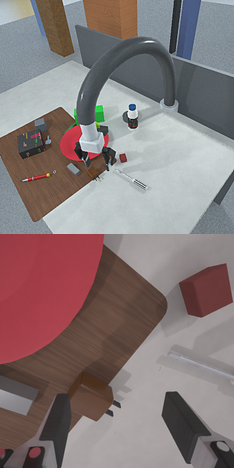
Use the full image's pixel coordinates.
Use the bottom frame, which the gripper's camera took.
What's the range from the camera to the charger seen at (91, 397), in cm?
12.6 centimetres

Of the block seen at (1, 391) and pixel (145, 456), which sits deeper in the scene?
Pixel (145, 456)

Judge whether pixel (207, 305) lies more than 30 centimetres away from the camera. True or false?
False

From this vantage point, how far off is pixel (180, 341), in cm?
14.7 centimetres

